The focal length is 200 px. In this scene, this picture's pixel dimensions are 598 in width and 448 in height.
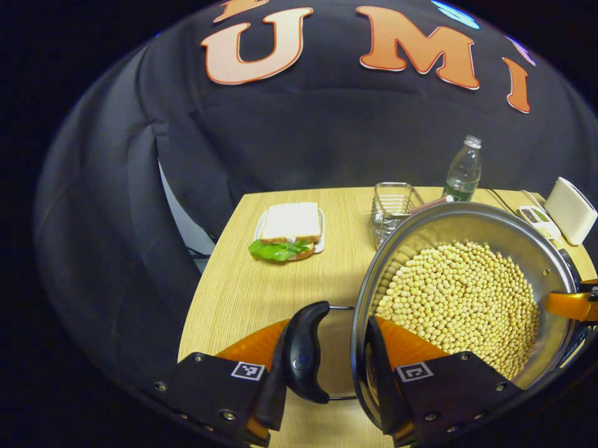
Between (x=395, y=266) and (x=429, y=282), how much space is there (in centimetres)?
4.3

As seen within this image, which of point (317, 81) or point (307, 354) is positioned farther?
point (317, 81)

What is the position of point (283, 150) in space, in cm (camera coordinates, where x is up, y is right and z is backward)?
(24.9, -5.3, -55.9)

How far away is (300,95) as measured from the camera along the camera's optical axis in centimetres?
42.0

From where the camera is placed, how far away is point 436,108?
37.2 cm

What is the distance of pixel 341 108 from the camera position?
1.423ft

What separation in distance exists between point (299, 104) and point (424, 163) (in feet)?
1.40

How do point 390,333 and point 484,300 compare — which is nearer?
point 390,333

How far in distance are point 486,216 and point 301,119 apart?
49.8 centimetres

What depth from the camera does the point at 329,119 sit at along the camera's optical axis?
0.47m

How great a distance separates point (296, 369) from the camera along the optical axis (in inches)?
2.88

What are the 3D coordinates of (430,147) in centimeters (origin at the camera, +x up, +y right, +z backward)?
(26.9, 38.6, -46.4)

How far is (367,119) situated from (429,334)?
54.5 centimetres

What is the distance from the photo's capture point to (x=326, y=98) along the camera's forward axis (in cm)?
41.7

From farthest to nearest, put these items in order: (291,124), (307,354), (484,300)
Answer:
(291,124) > (484,300) > (307,354)

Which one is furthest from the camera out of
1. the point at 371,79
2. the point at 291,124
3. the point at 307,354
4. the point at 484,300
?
the point at 291,124

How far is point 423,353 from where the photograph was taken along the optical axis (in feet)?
0.20

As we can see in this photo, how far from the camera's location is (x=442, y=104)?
35.7 centimetres

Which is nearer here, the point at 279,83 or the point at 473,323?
the point at 473,323

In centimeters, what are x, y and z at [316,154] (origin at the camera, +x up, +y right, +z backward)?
(23.5, 4.6, -56.0)

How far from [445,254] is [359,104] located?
0.46m

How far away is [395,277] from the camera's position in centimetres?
16.6

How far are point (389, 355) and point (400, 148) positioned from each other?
1.952ft
